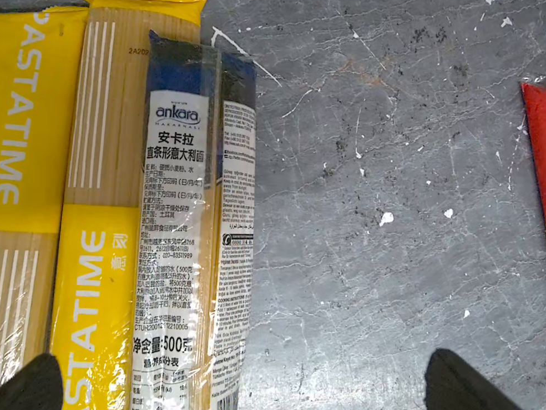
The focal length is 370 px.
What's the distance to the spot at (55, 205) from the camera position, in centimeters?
23.6

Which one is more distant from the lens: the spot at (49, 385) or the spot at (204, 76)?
spot at (204, 76)

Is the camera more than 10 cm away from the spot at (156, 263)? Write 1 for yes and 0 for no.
1

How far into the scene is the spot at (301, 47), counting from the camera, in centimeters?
29.5

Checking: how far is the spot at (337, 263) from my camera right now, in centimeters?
29.1

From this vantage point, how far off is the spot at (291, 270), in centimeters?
28.5

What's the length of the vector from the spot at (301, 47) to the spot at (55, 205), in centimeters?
21.4

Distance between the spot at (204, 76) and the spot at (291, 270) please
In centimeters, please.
14.5

